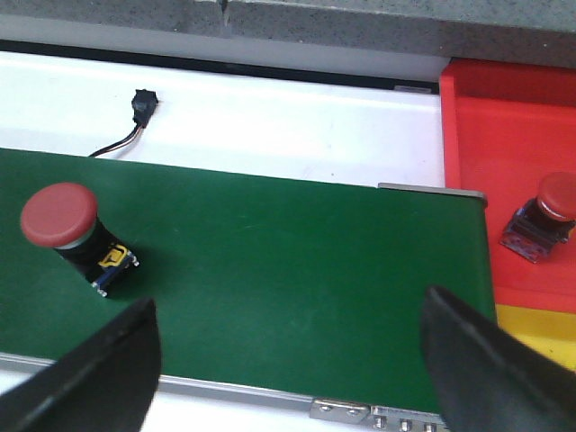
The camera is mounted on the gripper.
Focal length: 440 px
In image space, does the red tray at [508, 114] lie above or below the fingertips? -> Above.
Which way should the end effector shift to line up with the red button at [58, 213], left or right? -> Left.
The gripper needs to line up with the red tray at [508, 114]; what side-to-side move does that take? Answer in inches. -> Right: 8.7 in.
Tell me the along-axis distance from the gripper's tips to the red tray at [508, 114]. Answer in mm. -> ~361 mm.
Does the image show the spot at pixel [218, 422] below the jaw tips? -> Yes.
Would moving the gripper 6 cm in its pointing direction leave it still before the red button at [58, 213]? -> Yes.
